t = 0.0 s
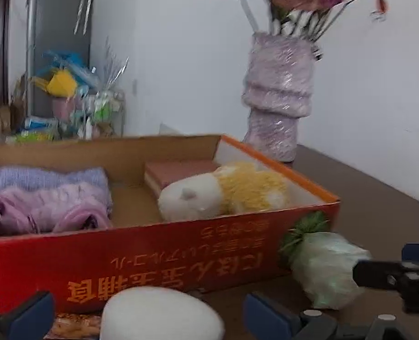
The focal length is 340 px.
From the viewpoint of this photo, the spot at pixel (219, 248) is 24.4cm away.
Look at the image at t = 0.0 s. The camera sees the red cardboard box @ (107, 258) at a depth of 20.1cm.
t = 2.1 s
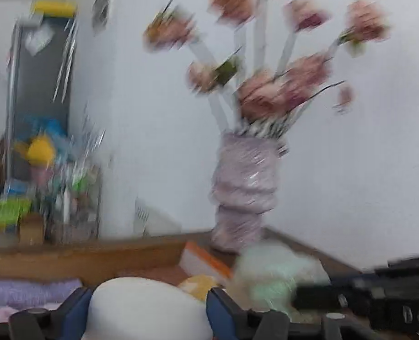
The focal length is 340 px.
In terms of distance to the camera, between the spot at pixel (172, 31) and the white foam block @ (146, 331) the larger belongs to the spot at pixel (172, 31).
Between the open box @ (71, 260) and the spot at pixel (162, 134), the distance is 107.2cm.
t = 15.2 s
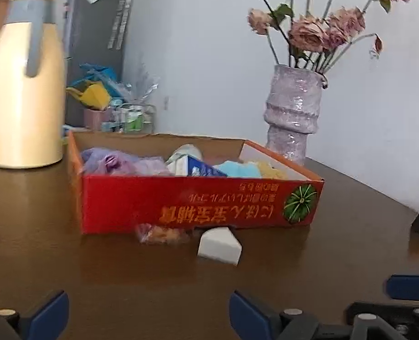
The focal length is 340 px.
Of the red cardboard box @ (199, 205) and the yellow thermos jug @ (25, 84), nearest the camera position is the red cardboard box.
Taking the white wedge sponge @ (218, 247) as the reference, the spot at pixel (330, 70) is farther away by 60.8cm.
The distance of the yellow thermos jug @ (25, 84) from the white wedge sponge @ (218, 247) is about 38.6cm.
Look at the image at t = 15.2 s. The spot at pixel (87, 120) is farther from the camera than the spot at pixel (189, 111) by 102.1cm.
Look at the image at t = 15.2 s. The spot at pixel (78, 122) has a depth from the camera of 297.9cm.
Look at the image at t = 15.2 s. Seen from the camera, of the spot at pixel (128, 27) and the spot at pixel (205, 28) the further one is the spot at pixel (128, 27).
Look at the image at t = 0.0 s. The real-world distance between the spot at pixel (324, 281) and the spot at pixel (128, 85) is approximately 192.2cm.
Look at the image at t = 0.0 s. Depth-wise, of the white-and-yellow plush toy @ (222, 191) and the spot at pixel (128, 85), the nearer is the white-and-yellow plush toy @ (222, 191).
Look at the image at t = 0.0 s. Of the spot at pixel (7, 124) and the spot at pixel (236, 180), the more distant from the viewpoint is the spot at pixel (7, 124).
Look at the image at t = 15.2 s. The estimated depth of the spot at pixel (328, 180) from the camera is 77.6cm.
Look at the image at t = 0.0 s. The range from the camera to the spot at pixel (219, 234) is 23.9cm.
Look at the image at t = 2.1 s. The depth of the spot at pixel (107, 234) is 199.6cm.
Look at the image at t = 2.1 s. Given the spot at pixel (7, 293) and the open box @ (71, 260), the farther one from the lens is the open box @ (71, 260).
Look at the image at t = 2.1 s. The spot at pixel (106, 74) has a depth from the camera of 205.1cm.
